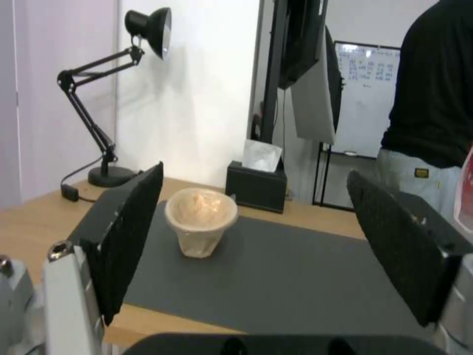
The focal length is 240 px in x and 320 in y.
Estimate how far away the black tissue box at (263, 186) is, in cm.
77.6
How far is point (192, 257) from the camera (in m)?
0.479
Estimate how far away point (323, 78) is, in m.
1.715
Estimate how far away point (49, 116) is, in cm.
98.5
